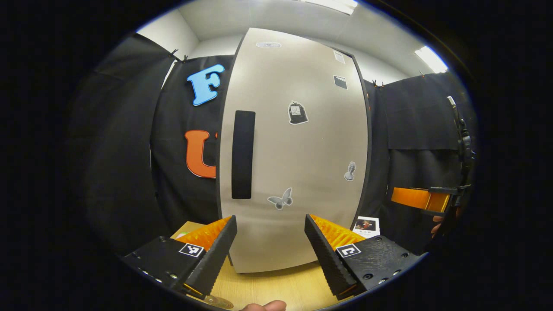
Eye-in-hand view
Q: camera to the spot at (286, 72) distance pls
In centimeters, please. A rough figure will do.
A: 21 centimeters
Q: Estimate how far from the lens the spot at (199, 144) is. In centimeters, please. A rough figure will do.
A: 65 centimeters
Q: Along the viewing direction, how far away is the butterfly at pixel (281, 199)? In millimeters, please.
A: 219 millimeters
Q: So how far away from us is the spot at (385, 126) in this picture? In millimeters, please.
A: 1046 millimeters
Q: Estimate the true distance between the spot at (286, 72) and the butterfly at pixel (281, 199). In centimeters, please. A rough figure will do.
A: 25 centimeters
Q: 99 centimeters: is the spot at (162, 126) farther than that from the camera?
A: No
